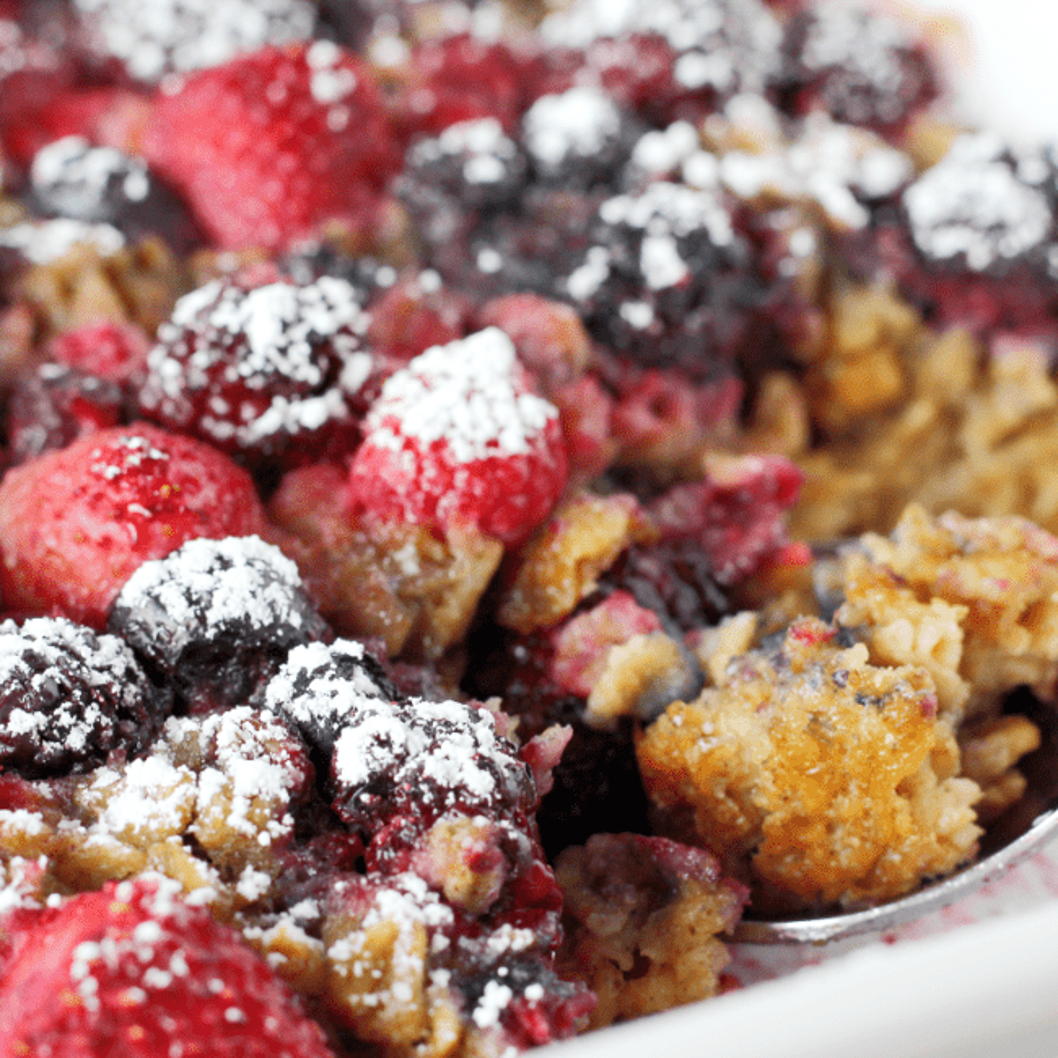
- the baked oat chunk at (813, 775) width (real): 2.9 cm
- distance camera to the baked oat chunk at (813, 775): 14.4 cm
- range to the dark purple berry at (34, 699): 13.0 cm
